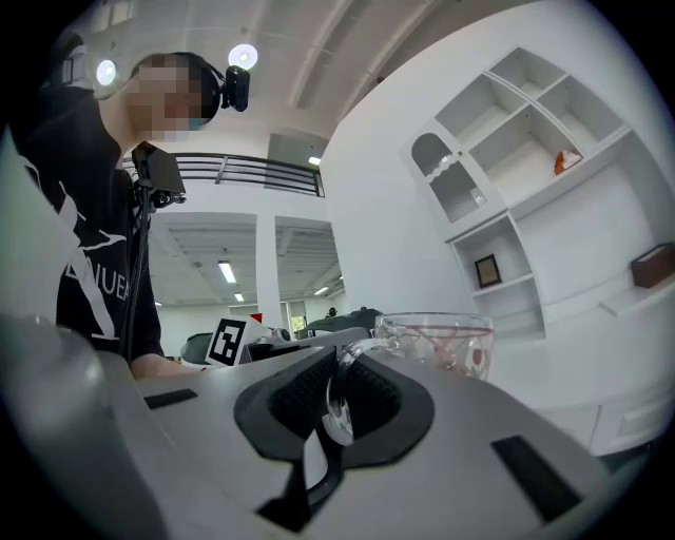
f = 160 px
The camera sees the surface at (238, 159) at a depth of 1.98 m.
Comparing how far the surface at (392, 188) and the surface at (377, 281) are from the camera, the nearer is the surface at (392, 188).
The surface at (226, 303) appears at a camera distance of 4.49 m.
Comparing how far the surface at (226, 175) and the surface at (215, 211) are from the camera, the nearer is the surface at (215, 211).
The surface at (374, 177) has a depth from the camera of 1.36 m.
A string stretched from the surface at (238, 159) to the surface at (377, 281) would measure 2.72 m.
